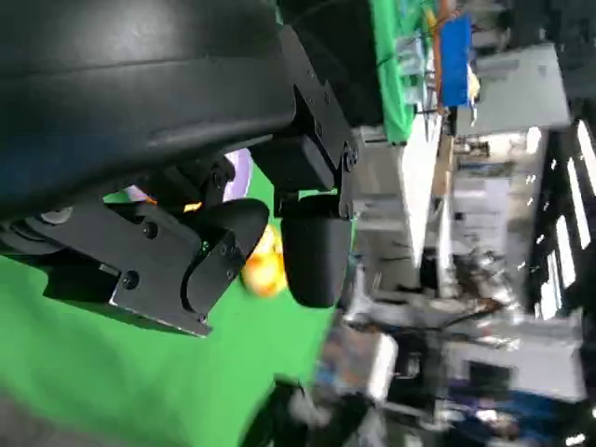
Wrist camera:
Relative to the camera, the roll at (x=262, y=270) sits at a depth of fifty centimetres.
The spot at pixel (x=579, y=181) has a depth from the camera of three hundred sixty-four centimetres.
The spot at pixel (x=468, y=179) lies at roughly three hundred ninety-six centimetres from the camera.
Measured from the camera, the farther of the spot at pixel (x=524, y=374) and the spot at pixel (x=566, y=170) is the spot at pixel (x=566, y=170).
From where the picture was taken, the spot at pixel (x=356, y=91) is about one hundred seven centimetres away.
distance from the spot at pixel (x=382, y=51) to the roll at (x=262, y=270) is roughly seventy-five centimetres
Relative to the camera, the spot at pixel (x=382, y=51) sits at a depth of ninety-six centimetres.
